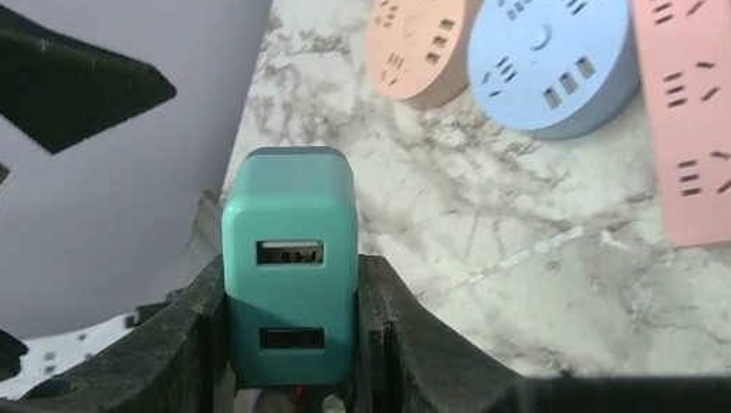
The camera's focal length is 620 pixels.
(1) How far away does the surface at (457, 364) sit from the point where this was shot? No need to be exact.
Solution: Around 8 centimeters.
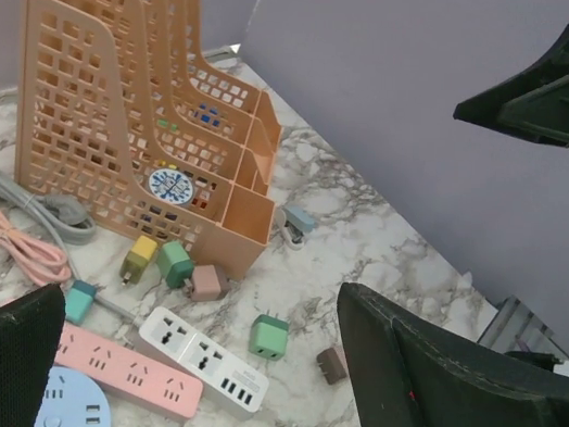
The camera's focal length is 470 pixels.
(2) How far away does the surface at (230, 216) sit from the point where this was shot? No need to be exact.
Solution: Around 66 centimeters.
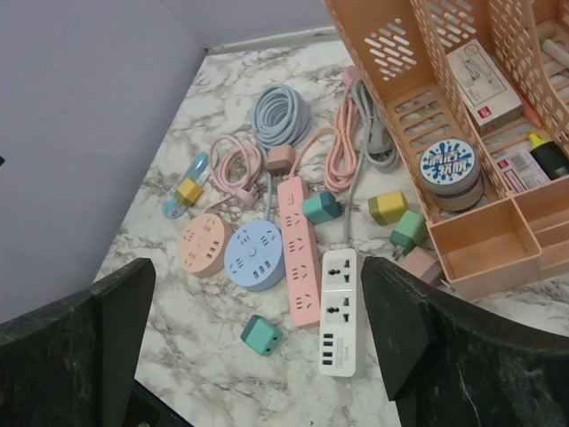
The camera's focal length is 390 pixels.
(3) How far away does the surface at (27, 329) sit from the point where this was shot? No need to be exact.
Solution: Around 8 centimeters.
